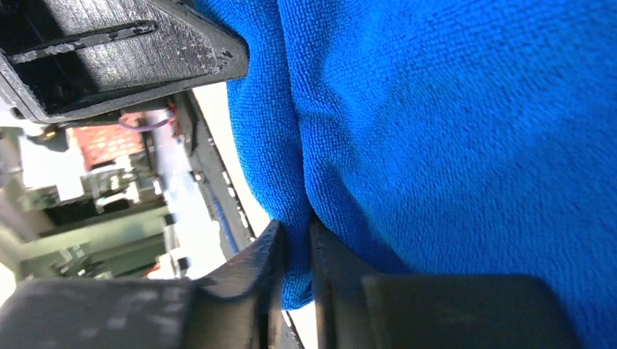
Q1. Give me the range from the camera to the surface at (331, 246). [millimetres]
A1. Looks like 102 millimetres.

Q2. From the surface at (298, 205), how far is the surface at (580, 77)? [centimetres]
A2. Estimated: 9.5 centimetres.

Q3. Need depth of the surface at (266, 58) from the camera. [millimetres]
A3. It's about 117 millimetres away.

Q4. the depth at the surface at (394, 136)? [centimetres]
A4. Close to 9.9 centimetres.

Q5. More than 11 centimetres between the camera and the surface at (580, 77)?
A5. No.

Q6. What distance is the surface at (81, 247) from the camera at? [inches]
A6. About 170.2 inches from the camera.

